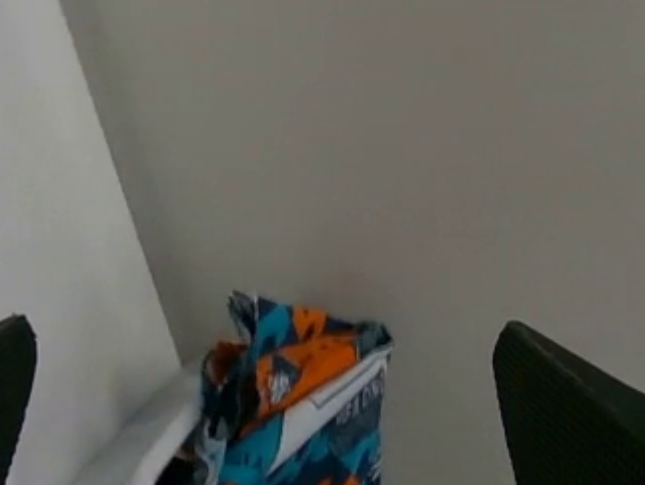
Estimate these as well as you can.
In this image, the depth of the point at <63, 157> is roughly 57.3 cm.
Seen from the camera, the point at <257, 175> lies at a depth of 68.8 cm.
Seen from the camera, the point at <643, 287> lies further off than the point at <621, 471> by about 54.3 cm.
